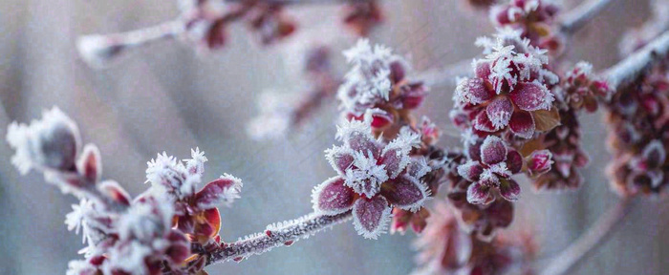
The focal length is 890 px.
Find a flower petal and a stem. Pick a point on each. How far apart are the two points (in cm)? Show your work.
Flower petal: at (405, 193), depth ≈ 19.2 cm
Stem: at (275, 236), depth ≈ 19.1 cm
Gap across the image ≈ 2.9 cm
Depth gap = 19.2 - 19.1 = 0.1 cm
Total distance = sqrt(gap across the image^2 + depth gap^2) = sqrt(2.9^2 + 0.1^2) = 2.9 cm
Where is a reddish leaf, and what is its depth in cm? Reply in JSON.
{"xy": [333, 197], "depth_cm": 19.2}
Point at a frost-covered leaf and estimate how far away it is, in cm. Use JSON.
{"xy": [219, 192], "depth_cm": 18.8}
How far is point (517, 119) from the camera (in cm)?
19.5
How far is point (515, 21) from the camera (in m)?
0.233
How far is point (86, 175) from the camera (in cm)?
18.1
